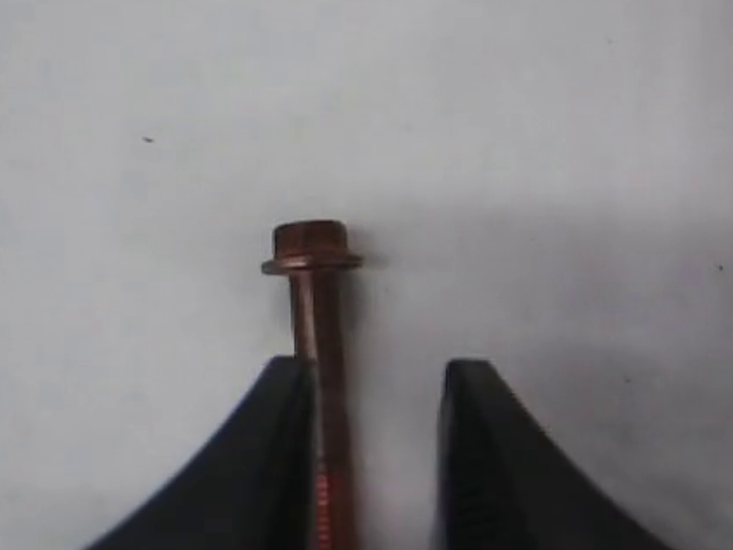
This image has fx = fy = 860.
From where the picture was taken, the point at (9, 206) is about nineteen centimetres away.
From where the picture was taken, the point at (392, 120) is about eighteen centimetres away.
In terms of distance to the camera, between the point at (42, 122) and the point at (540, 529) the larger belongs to the point at (42, 122).
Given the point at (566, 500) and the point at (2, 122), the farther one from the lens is the point at (2, 122).
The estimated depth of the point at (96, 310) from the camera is eighteen centimetres.
